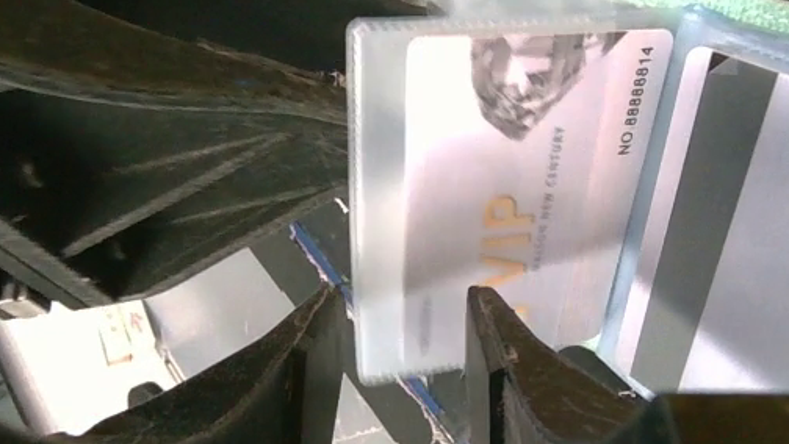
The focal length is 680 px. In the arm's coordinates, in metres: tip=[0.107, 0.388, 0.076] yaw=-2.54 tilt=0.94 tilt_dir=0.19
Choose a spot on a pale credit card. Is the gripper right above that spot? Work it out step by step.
Pale credit card: pixel (529, 103)
Going straight down, the gripper lands at: (400, 299)
Error right in the picture ≈ 0.012 m
Error up in the picture ≈ 0.044 m
Picture right, in the arm's axes = (cos(yaw), sin(yaw)) = (cos(-2.54), sin(-2.54)) = (-0.824, -0.566)
Picture up, in the arm's axes = (-sin(yaw), cos(yaw)) = (0.566, -0.824)
Move = error right · picture right + error up · picture up = 0.012 · (-0.824, -0.566) + 0.044 · (0.566, -0.824) = (0.015, -0.043) m
Target = tip + move = (0.107, 0.388) + (0.015, -0.043) = (0.122, 0.345) m
Distance to move = √(0.015² + (-0.043)²) = 0.046 m
Lined up (within 0.02 m)? 0.046 ≥ 0.02, so no
